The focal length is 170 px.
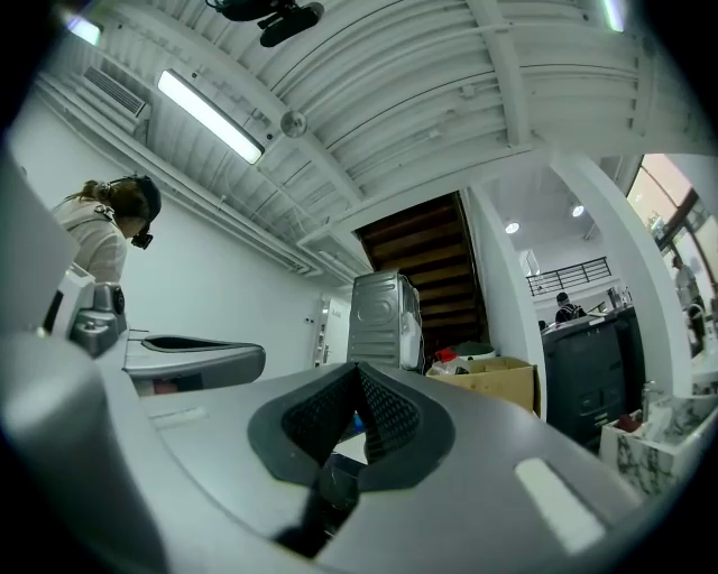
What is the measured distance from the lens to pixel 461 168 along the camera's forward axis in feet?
3.724

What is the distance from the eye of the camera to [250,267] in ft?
7.066

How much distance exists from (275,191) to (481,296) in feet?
10.487

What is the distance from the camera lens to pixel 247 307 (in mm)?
2022

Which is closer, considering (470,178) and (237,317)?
(470,178)

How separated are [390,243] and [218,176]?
7.489 feet

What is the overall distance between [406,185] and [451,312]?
1.797 meters

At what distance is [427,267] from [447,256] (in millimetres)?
291

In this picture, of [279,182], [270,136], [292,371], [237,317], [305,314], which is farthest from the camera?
[305,314]

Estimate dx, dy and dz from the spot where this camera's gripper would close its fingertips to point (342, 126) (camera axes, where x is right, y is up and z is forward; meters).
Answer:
(-0.134, 1.347, 1.013)

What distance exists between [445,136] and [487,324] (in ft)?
8.115

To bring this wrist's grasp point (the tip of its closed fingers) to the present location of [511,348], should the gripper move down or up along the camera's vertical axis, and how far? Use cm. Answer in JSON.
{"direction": "down", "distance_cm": 44.4}

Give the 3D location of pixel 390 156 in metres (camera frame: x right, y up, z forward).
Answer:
(0.287, 1.148, 1.342)

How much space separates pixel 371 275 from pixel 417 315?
1.826 feet

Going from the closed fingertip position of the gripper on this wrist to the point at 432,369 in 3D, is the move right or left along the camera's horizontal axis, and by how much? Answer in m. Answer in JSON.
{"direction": "right", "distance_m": 0.459}

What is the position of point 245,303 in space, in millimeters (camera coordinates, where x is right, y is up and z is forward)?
(-1525, -292, 2008)

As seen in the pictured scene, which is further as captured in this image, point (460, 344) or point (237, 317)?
point (237, 317)

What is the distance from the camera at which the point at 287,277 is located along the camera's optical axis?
2.643 meters

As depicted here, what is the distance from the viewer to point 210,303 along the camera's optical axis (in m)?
1.644

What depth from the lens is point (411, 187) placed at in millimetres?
1379

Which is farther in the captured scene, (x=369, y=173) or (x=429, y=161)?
(x=369, y=173)

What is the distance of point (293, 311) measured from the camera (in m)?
2.609

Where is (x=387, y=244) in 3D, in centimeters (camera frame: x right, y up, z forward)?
(35.4, 46.2, 211.0)

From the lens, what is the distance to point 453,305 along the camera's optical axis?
2.164 metres

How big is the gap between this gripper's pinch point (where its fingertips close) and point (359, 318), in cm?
134.9

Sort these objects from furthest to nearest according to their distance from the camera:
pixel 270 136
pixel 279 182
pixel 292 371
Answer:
pixel 292 371 > pixel 279 182 > pixel 270 136

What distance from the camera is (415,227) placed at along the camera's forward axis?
1845 mm
